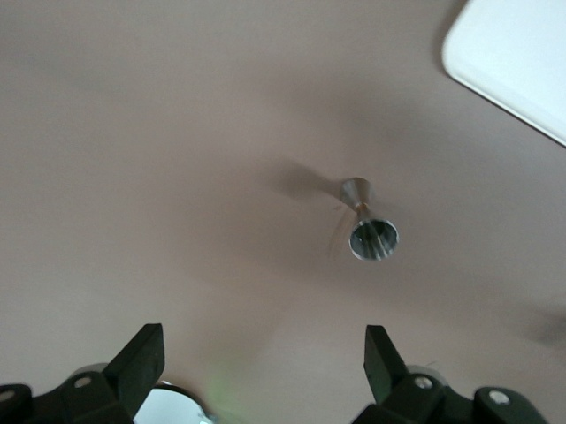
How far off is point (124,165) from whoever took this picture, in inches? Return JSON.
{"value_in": 16.4}
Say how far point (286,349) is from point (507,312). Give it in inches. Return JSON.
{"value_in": 14.1}
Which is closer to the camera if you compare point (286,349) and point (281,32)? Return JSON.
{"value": "point (281,32)"}
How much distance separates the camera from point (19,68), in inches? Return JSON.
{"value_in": 14.4}
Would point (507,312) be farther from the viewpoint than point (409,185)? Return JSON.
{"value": true}
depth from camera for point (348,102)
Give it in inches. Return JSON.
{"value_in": 15.2}
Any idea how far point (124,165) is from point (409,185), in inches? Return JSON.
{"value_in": 14.0}
